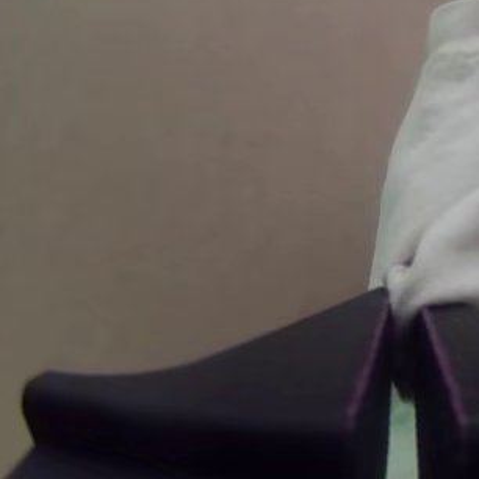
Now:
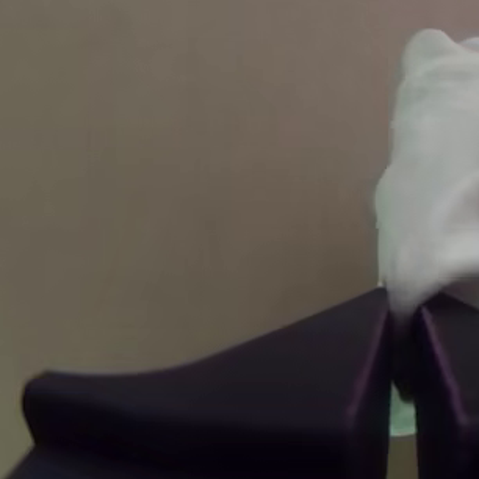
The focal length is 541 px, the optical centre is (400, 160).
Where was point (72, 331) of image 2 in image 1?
out of view
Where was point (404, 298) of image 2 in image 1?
on the gripper
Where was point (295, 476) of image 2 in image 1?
on the gripper
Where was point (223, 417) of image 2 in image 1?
on the gripper
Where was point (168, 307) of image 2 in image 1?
out of view
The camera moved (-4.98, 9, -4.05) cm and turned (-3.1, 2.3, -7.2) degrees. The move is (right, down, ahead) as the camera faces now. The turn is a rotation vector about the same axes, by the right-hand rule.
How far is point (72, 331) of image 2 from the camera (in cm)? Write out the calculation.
In image 1: out of view, so can't triangulate
Estimated depth ~ 19.7 cm
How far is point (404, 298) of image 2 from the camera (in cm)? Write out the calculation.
In image 1: it moves with the camera, so can't triangulate
Estimated depth ~ 10.0 cm
